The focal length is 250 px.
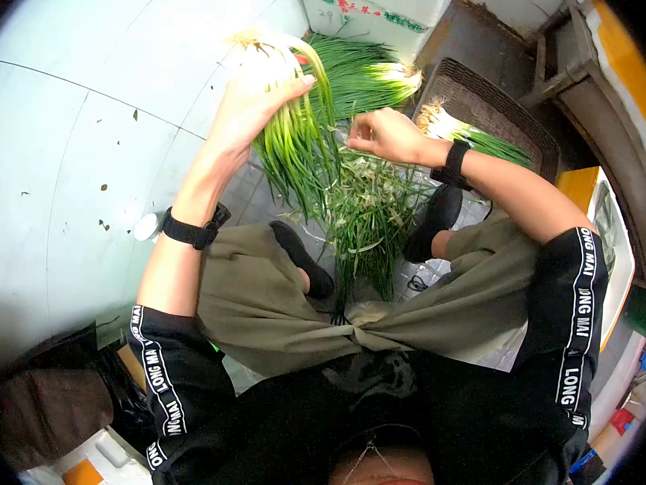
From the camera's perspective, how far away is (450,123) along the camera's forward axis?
2.171 ft

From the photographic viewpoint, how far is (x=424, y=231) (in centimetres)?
74.2

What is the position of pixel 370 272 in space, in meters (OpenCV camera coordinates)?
(0.150, 0.093, 0.764)

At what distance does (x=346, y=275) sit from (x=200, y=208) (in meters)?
0.600

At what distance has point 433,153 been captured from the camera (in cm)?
28.2

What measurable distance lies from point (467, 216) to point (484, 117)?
38.0 centimetres

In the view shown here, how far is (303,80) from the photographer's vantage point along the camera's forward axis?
21.8cm

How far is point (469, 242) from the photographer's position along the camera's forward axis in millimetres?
397

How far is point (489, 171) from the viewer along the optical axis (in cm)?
23.9

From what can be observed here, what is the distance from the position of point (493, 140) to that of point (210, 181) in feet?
2.918

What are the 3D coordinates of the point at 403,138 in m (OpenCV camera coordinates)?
(0.112, -0.142, 0.306)

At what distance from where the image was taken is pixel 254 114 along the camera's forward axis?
20.9 centimetres

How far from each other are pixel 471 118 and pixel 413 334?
0.758 metres

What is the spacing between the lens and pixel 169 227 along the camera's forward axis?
0.223 m

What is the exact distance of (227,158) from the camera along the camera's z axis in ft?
0.721

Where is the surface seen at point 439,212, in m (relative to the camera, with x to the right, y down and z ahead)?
(0.373, -0.095, 0.726)
